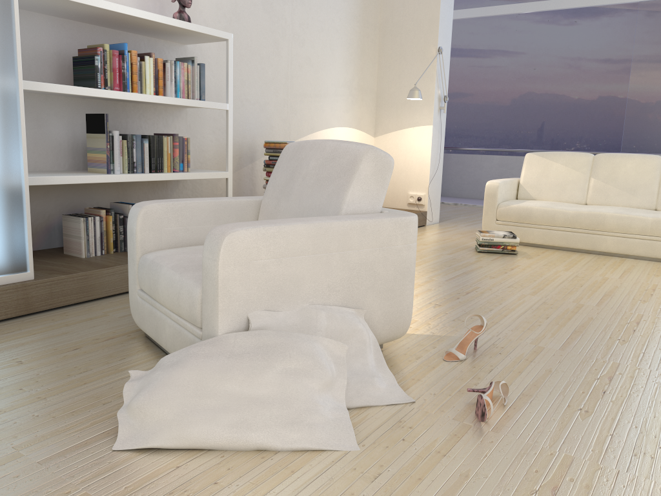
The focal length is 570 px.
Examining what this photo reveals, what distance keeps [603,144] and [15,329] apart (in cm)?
1326

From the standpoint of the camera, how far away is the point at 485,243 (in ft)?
15.6

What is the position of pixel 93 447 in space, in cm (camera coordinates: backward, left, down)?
(-156, 65, 55)

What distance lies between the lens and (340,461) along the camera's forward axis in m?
1.54

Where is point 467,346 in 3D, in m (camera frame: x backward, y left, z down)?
(-2.38, -0.57, 0.41)

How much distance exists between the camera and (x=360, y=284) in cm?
211

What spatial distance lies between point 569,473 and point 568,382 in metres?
0.66

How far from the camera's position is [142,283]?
2.34m

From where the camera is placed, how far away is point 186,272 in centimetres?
203

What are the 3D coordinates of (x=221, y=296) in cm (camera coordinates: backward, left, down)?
(-178, 34, 15)

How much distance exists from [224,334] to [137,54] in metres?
2.23

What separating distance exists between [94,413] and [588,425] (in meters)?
1.53

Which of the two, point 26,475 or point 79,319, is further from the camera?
point 79,319

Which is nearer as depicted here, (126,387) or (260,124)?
(126,387)

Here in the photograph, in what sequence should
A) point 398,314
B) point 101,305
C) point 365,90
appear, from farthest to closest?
point 365,90 → point 101,305 → point 398,314

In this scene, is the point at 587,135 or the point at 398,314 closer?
the point at 398,314

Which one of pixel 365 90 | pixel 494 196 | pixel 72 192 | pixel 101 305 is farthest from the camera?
pixel 365 90

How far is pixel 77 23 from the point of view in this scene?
343 cm

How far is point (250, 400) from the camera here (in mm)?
1621

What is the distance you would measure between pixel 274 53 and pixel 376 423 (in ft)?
12.9

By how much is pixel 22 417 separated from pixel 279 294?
851 mm

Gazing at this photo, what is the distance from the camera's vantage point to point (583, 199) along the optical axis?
5.39 metres

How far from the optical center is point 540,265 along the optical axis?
171 inches
